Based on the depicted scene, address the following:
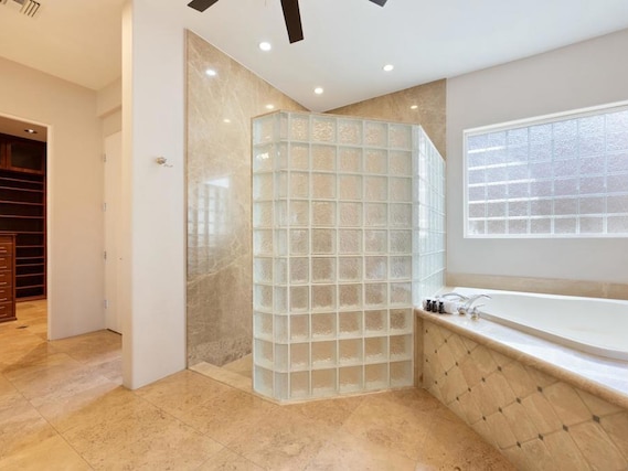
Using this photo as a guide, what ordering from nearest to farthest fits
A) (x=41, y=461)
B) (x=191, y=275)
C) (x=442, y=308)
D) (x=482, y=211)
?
1. (x=41, y=461)
2. (x=442, y=308)
3. (x=191, y=275)
4. (x=482, y=211)

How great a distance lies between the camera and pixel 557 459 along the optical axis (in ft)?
3.77

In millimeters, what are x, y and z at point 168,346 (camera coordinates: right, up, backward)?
(-1178, -900, -2212)

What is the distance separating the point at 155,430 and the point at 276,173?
5.53 feet

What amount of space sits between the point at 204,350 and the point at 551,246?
3348 millimetres

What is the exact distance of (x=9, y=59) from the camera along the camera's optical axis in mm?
2778

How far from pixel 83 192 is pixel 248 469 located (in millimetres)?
3490

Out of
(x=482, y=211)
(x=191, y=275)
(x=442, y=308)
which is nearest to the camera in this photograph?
(x=442, y=308)

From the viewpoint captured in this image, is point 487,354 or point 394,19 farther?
point 394,19

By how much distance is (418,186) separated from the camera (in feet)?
6.70

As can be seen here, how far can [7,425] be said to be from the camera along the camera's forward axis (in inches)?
62.7

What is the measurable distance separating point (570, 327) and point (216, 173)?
10.8 ft

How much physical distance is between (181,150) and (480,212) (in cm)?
303

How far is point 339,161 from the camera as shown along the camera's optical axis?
75.5 inches

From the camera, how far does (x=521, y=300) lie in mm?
2309

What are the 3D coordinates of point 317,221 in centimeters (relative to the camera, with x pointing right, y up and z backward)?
(2, 10, -189)

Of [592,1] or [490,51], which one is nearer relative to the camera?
[592,1]

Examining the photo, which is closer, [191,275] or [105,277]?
[191,275]

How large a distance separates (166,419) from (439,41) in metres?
3.58

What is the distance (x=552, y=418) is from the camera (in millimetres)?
1173

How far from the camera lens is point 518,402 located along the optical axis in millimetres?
1327

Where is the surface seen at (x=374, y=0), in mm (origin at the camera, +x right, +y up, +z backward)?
(349, 1353, -1568)

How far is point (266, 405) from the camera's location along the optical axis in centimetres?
180
